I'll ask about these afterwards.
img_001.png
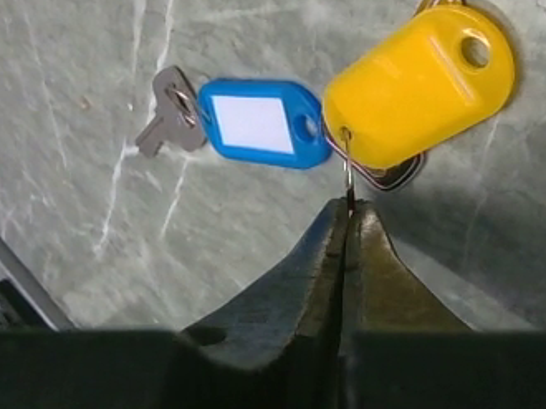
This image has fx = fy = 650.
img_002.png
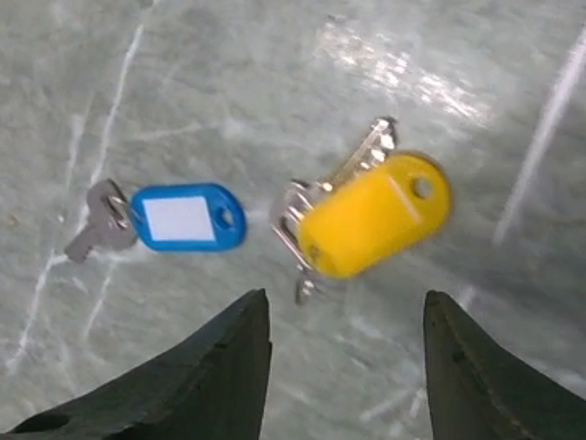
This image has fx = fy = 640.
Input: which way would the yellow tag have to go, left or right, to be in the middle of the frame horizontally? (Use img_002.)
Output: left
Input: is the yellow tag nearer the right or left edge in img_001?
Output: right
